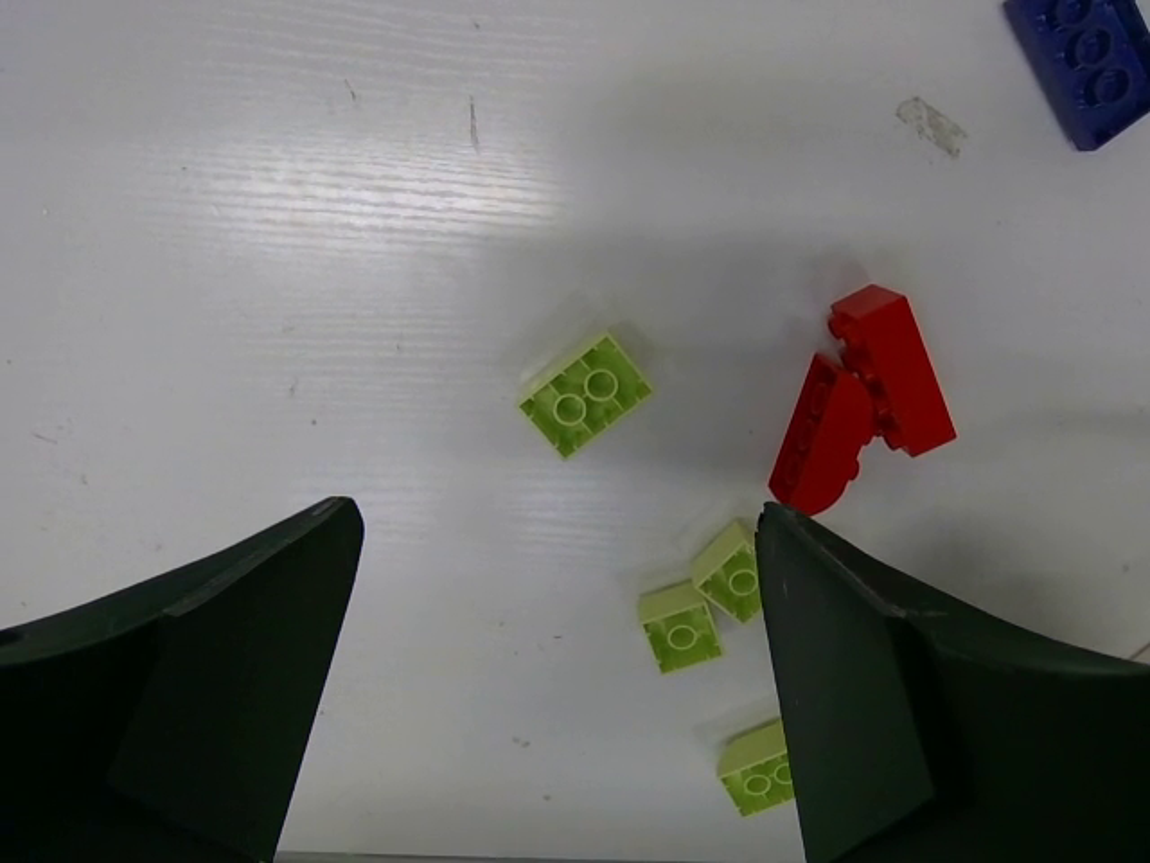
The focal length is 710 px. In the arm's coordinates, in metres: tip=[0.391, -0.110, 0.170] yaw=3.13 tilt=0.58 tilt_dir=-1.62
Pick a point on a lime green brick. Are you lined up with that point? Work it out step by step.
Lime green brick: pixel (597, 385)
Going straight down, the gripper lands at: (554, 378)
Gap right in the image: about 0.017 m
Gap up in the image: about -0.003 m
Image right, in the arm's axes = (cos(yaw), sin(yaw)) = (cos(3.13), sin(3.13)) = (-1.000, 0.012)
Image up, in the arm's axes = (-sin(yaw), cos(yaw)) = (-0.012, -1.000)
Move = gap right * image right + gap up * image up = 0.017 * (-1.000, 0.012) + (-0.003) * (-0.012, -1.000) = (-0.017, 0.003) m
Goal = tip + move = (0.391, -0.110) + (-0.017, 0.003) = (0.374, -0.107) m
Distance to move = sqrt((-0.017)^2 + 0.003^2) = 0.017 m
Lined up (within 0.02 m)? 0.017 < 0.02, so yes
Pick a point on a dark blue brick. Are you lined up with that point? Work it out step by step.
Dark blue brick: pixel (1088, 45)
Going straight down, the gripper lands at: (554, 378)
Gap right in the image: about 0.192 m
Gap up in the image: about 0.120 m
Image right, in the arm's axes = (cos(yaw), sin(yaw)) = (cos(3.13), sin(3.13)) = (-1.000, 0.012)
Image up, in the arm's axes = (-sin(yaw), cos(yaw)) = (-0.012, -1.000)
Move = gap right * image right + gap up * image up = 0.192 * (-1.000, 0.012) + 0.120 * (-0.012, -1.000) = (-0.193, -0.118) m
Goal = tip + move = (0.391, -0.110) + (-0.193, -0.118) = (0.198, -0.228) m
Distance to move = sqrt((-0.193)^2 + (-0.118)^2) = 0.226 m
Lined up (within 0.02 m)? 0.226 >= 0.02, so no
